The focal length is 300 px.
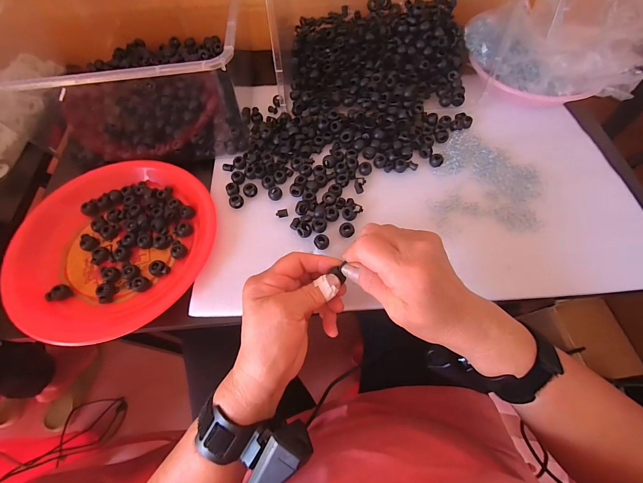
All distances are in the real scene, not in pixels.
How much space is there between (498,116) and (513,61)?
0.239 ft

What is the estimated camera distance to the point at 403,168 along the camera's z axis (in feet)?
1.277

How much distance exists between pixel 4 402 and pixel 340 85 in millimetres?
1289

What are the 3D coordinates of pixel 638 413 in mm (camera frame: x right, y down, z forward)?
(269, 146, 252)

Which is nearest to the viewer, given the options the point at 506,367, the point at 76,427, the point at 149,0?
the point at 506,367

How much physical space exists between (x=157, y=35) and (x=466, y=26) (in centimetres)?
49.2

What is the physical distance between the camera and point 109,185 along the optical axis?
38.3 centimetres

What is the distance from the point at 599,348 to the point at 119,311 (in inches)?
32.71

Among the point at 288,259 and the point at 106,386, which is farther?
the point at 106,386

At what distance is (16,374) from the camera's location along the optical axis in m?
0.675

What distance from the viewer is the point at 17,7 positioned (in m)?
0.440

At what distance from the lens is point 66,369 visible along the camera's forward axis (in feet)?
2.903

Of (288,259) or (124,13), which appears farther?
(124,13)

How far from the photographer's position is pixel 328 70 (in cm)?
44.9

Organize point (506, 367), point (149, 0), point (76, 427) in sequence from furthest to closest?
1. point (76, 427)
2. point (149, 0)
3. point (506, 367)

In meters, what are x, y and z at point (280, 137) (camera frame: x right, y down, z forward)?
(-0.056, -0.142, 0.406)

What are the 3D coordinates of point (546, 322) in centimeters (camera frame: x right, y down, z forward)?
(34.3, 12.3, 45.3)

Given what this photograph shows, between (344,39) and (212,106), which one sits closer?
(212,106)

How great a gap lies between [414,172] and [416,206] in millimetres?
56

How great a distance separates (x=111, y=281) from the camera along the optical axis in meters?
0.333

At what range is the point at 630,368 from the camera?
0.564 metres

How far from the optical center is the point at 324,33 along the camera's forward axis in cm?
45.8

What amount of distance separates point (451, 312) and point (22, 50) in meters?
0.729
